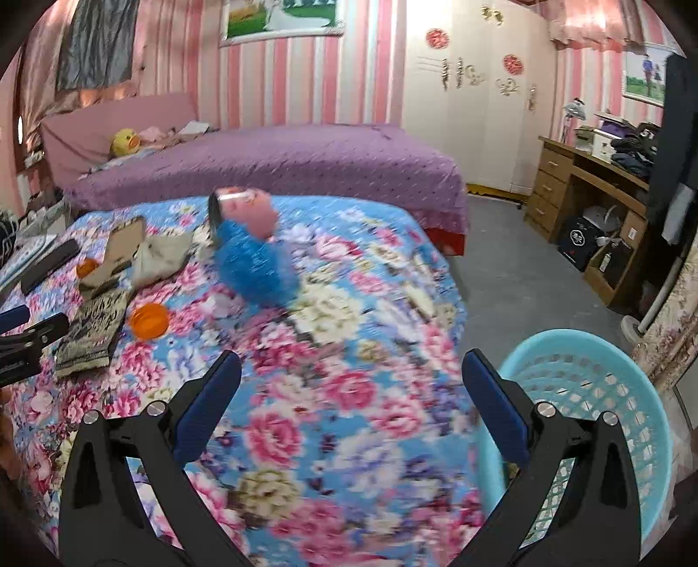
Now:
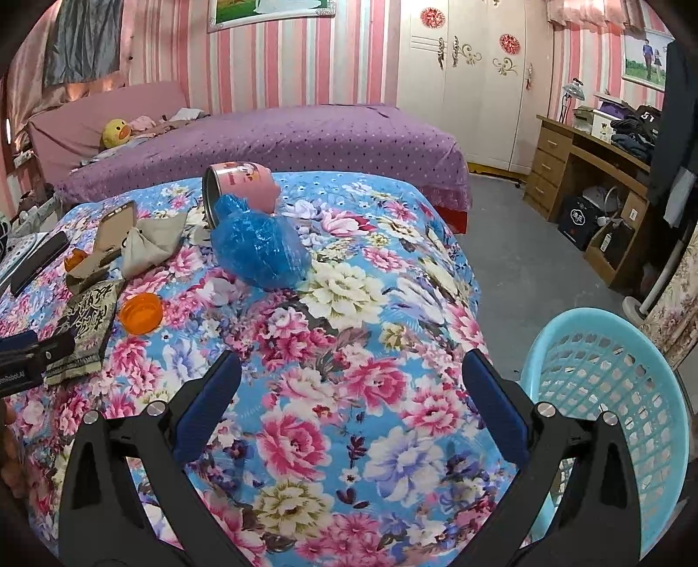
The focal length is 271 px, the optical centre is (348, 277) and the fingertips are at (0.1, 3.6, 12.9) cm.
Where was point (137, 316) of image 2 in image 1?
[146, 323]
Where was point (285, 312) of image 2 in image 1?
[276, 327]
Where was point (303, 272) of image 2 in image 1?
[294, 292]
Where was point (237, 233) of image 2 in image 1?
[237, 256]
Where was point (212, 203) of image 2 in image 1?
[216, 224]
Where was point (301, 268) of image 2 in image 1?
[292, 288]
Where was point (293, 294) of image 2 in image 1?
[284, 311]
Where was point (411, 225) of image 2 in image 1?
[398, 250]
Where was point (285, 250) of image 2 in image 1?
[278, 272]
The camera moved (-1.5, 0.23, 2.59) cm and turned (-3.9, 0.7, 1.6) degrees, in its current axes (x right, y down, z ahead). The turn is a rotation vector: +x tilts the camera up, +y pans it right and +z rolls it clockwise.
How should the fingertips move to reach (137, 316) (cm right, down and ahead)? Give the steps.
Same point in image 1: (146, 323)
Lens distortion: too large to triangulate
Estimated depth ≈ 16.9 cm
Right of the camera ≈ -17.2 cm
Down from the camera ≈ 3.1 cm
From the fingertips = (right, down, depth) - fingertips = (-17.2, 3.1, 16.9) - (0.1, 3.6, 12.9) = (-17.3, -0.5, 4.0) cm
Would the fingertips close on that exact spot? no
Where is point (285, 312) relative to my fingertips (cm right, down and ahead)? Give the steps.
Same point in image 1: (276, 327)
Lens distortion: small
With the camera's turn undone = (276, 327) rotated by (3.9, -0.7, -1.6) degrees = (274, 310)
Disparity in x = 274 - 285 = -11 px
Pixels from centre = 274 - 348 = -74 px
Depth = (focal length * move right - pixels from centre * move ahead) / disparity = (271 * (-1.5) - (-74) * 2.59) / (-11) = (-406.5 - (-191.66)) / (-11) = -214.84 / (-11) = 19.5 cm
Right of the camera ≈ -4.7 cm
Down from the camera ≈ 2.6 cm
From the fingertips = (right, down, depth) - fingertips = (-4.7, 2.6, 19.5) - (0.1, 3.6, 12.9) = (-4.8, -1.0, 6.6) cm
Would the fingertips close on that exact spot? no
